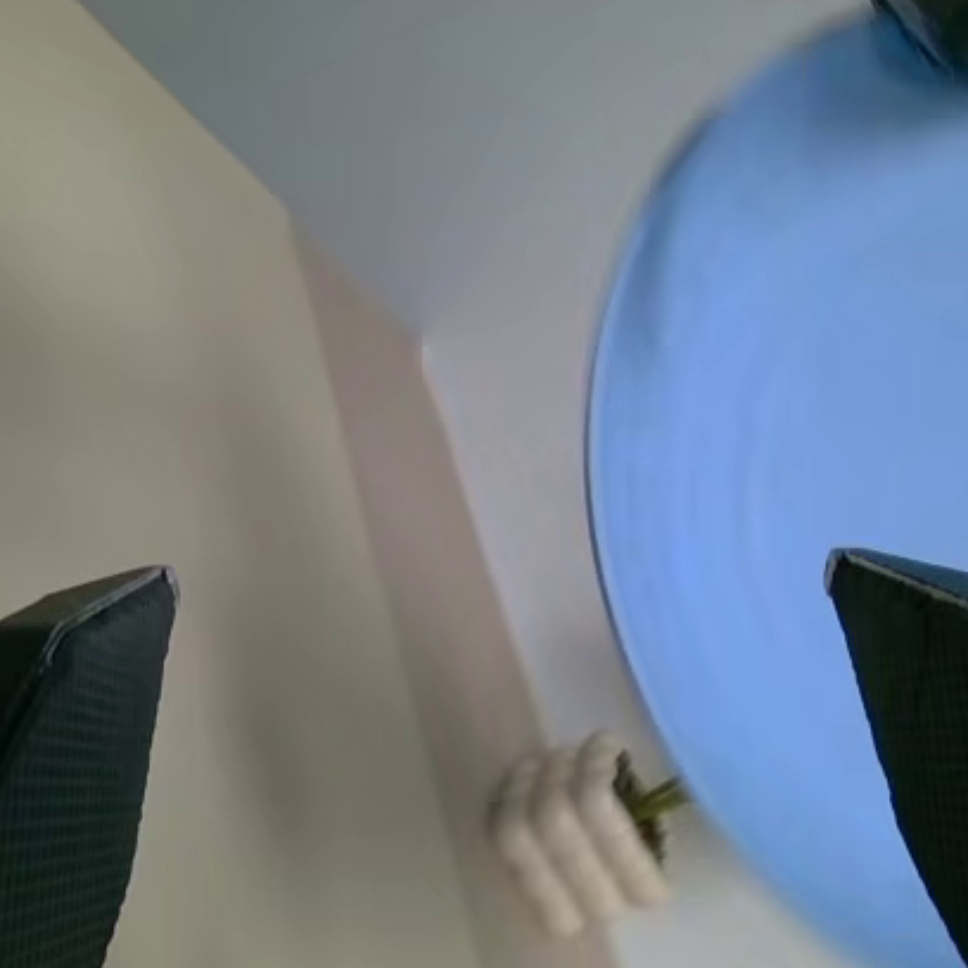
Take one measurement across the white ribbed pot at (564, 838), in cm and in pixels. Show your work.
Physical size ≈ 7.8 cm
Edge pixels: (500, 861), (628, 817)
Apparent size = sqrt((628 - 500)^2 + (861 - 817)^2) = 135 px
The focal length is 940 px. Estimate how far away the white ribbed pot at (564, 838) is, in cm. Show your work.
Distance from the camera = focal length * physical size / apparent size = 940 * 7.8 / 135 = 54.3 cm
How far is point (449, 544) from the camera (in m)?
0.71
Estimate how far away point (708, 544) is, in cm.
18.6
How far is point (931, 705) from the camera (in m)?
0.08
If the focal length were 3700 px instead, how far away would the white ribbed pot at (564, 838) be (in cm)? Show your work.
Distance from the camera = focal length * physical size / apparent size = 3700 * 7.8 / 135 = 213.8 cm
